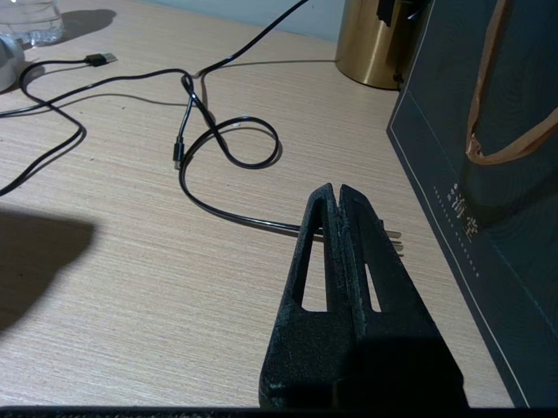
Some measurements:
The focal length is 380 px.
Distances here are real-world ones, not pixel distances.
1. Between the spot at pixel 79,294 and the spot at pixel 548,223, what's the distance?
276 millimeters.
2. How far does the spot at pixel 206,75 lie from the point of view of this shot?
442 millimeters.
3. how far away is the spot at pixel 140,356 from the camera in this shot
218 millimeters.
4. Which is nearer to us in this shot, the spot at pixel 550,16 or the spot at pixel 79,294?
The spot at pixel 550,16.
5. What's the z-distance of the spot at pixel 258,309 from the camera?
244 millimeters.
